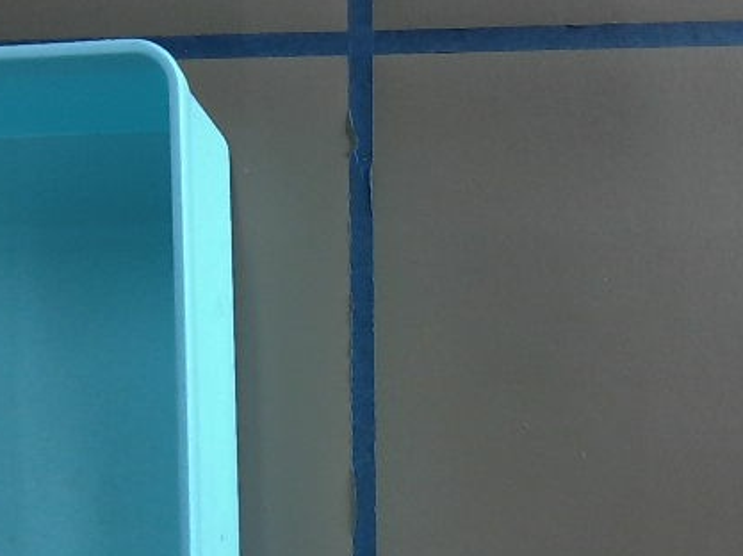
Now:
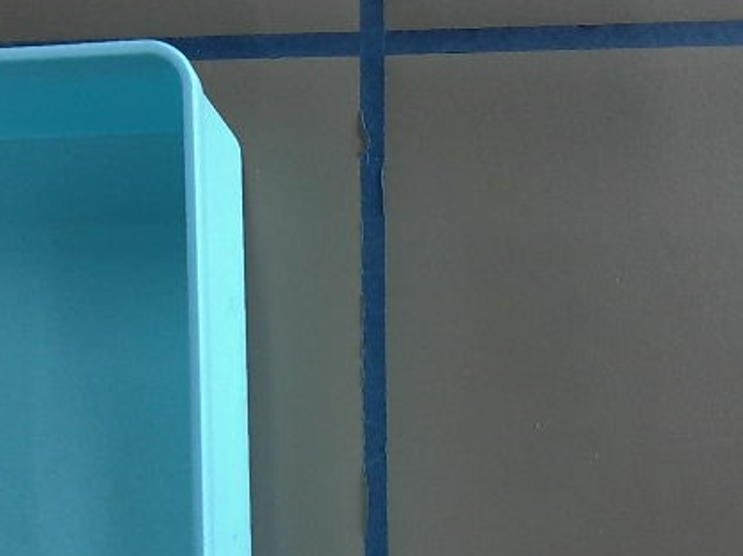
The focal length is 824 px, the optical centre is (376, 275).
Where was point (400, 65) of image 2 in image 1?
[388, 64]
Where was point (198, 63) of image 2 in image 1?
[185, 62]
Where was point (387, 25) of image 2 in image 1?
[375, 25]
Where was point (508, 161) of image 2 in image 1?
[496, 161]
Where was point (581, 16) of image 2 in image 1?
[569, 17]
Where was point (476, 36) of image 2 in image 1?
[464, 36]
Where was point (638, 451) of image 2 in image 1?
[626, 450]
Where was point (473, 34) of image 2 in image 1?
[461, 34]
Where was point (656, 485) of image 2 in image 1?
[644, 484]
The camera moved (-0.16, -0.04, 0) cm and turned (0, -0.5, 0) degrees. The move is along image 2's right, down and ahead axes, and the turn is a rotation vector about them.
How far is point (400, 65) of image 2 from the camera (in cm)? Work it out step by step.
In image 1: (388, 64)
Lens distortion: small
With the camera's turn undone = (388, 64) rotated by (0, 0.5, 0) degrees = (395, 64)
Disparity in x = 395 - 400 = -5 px, too small to triangulate
Depth: about 34.6 cm
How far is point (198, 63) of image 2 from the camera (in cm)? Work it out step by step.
In image 1: (185, 62)
Lens distortion: small
With the camera's turn undone = (185, 62) rotated by (0, 0.5, 0) degrees = (193, 62)
Disparity in x = 193 - 198 = -5 px, too small to triangulate
Depth: about 35.1 cm
